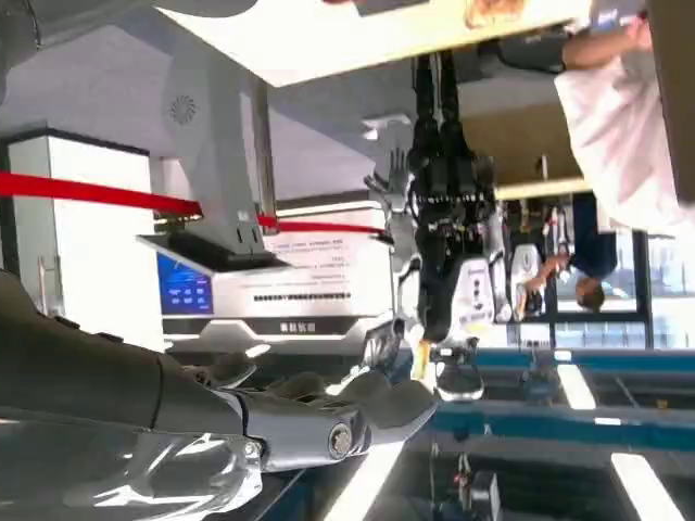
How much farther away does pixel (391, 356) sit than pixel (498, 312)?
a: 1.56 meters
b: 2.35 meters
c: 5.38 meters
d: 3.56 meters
d
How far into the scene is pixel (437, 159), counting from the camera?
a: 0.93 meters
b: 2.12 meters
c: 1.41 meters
b
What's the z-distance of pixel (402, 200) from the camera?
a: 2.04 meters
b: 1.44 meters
a
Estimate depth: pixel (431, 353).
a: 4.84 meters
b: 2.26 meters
b
